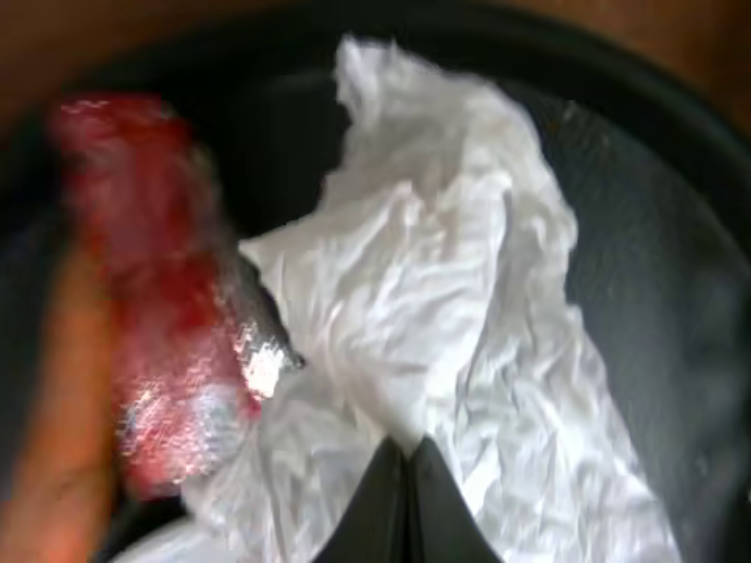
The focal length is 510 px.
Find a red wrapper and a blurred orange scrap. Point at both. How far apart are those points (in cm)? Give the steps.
Red wrapper: at (160, 327), depth ≈ 15.0 cm
Blurred orange scrap: at (38, 438), depth ≈ 15.4 cm
Difference across the image ≈ 5.3 cm
Depth difference = 15.4 − 15.0 = 0.4 cm
Total distance = √(difference across the image² + depth difference²) = √(5.3² + 0.4²) = 5.3 cm
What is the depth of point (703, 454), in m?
0.205
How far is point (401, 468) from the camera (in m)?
0.078
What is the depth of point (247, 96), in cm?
16.3
